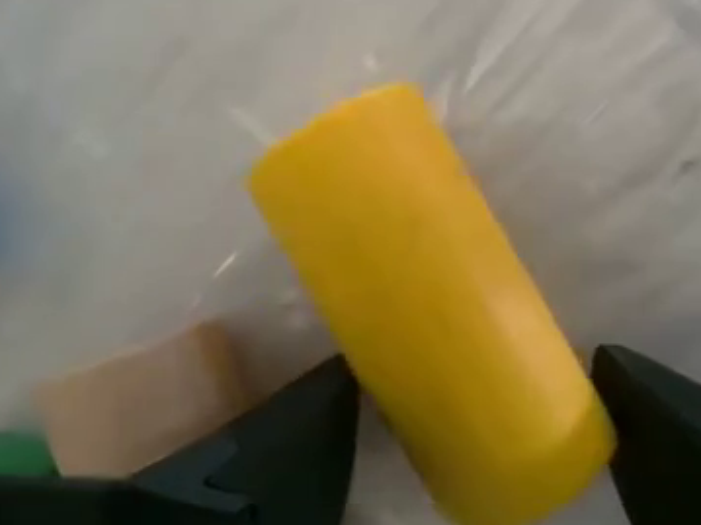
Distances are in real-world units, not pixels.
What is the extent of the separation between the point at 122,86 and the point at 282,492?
0.266 ft

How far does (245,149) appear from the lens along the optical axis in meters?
0.11

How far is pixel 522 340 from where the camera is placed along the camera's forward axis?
0.08 metres

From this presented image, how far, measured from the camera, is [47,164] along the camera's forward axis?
119 mm

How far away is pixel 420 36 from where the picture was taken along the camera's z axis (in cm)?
10.3

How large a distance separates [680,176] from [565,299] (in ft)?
0.09

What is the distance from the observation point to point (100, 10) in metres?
0.11

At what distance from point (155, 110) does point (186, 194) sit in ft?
0.05

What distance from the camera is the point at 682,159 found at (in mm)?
97

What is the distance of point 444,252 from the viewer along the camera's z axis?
0.08 metres

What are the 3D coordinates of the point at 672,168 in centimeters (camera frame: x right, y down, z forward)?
(5.1, -1.5, 9.7)

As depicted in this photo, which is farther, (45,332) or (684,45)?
(45,332)

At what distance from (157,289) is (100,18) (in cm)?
4.9

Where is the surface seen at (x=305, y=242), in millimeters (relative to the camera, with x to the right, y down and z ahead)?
(-6, -3, 86)

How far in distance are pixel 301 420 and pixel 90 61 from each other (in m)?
0.08

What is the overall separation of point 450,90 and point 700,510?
0.07m

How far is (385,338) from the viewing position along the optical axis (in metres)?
0.08

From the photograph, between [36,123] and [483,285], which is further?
[36,123]

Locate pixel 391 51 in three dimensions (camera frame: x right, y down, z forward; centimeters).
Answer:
(0.7, -3.5, 10.4)

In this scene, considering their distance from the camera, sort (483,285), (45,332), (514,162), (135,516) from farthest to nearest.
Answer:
(45,332) → (514,162) → (483,285) → (135,516)

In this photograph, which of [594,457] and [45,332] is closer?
[594,457]

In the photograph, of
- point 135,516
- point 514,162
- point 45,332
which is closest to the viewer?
point 135,516

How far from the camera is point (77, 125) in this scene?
11.7 cm
